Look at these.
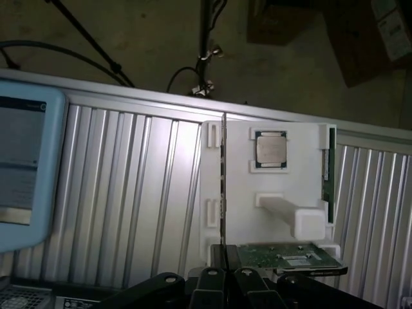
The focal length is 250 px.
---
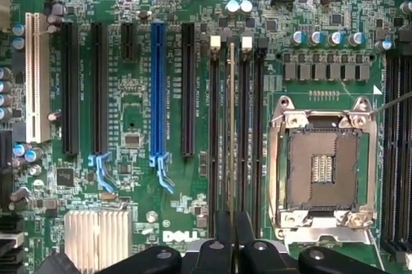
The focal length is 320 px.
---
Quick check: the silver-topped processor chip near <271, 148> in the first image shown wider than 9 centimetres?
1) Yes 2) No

2) No

